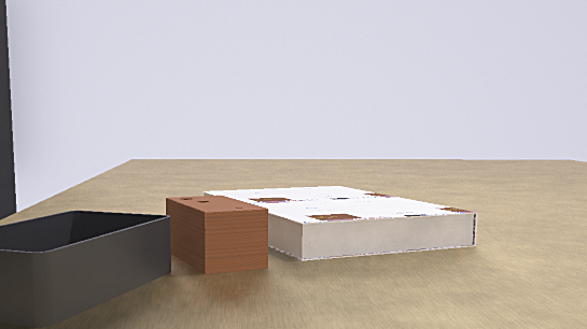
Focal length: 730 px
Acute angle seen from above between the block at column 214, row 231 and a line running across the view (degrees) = 63
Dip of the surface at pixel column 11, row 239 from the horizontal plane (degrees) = 90
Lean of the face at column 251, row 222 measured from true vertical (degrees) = 0
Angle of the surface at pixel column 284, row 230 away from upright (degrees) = 0
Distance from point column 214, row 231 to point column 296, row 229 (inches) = 3.2
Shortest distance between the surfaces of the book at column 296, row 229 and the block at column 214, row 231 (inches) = 1.3
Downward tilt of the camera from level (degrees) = 4
